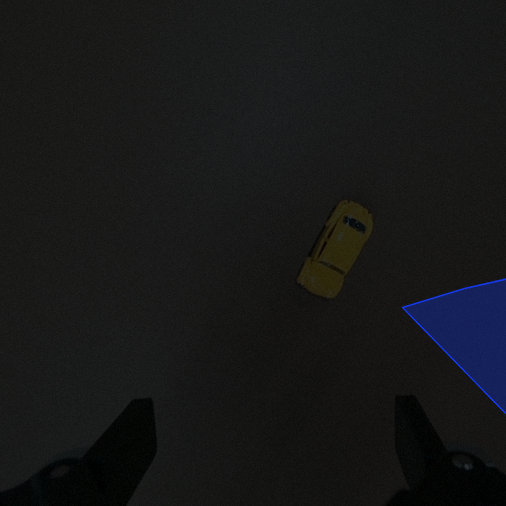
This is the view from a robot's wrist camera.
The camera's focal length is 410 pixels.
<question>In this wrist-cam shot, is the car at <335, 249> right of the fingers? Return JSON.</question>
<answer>{"value": true}</answer>
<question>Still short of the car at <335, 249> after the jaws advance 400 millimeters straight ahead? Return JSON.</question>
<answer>{"value": false}</answer>
